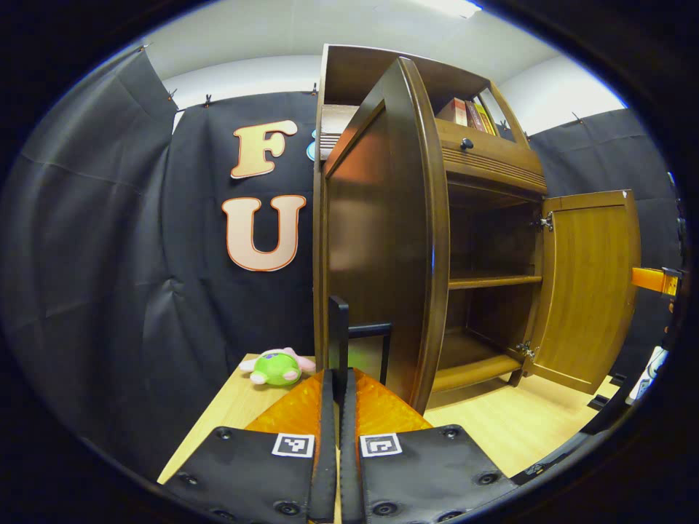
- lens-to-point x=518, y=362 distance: 49.3 cm
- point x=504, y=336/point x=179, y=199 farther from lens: Point x=179, y=199
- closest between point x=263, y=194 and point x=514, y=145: Point x=514, y=145
